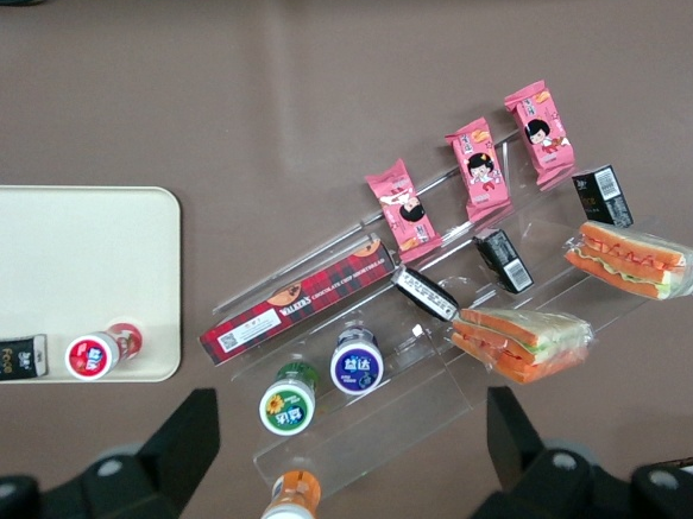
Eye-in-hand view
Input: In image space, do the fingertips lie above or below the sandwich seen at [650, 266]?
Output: Below.
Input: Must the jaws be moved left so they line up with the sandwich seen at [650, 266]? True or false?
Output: False.
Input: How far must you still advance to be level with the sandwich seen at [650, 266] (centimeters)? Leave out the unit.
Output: 25.6
